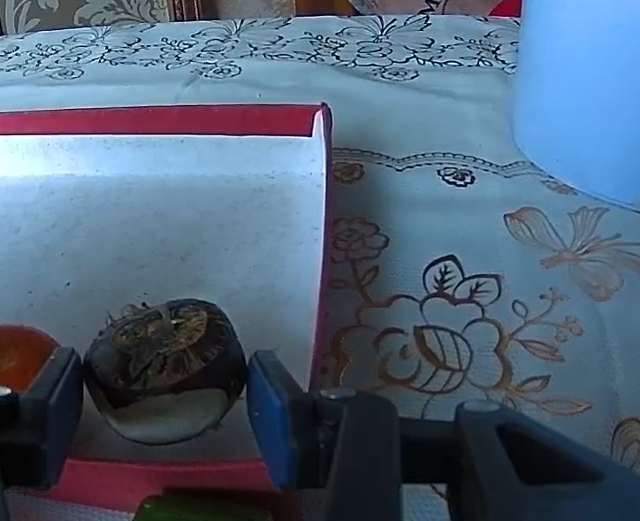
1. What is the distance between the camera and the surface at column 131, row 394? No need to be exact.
Somewhere near 13 cm.
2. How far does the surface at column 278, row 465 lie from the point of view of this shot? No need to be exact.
Maybe 11 cm.
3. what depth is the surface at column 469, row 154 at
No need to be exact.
I'd say 33 cm.
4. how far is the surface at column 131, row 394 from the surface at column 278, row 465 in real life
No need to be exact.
Best guess: 4 cm.
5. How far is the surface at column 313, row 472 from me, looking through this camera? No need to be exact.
I'd estimate 10 cm.
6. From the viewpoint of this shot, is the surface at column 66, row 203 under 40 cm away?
yes
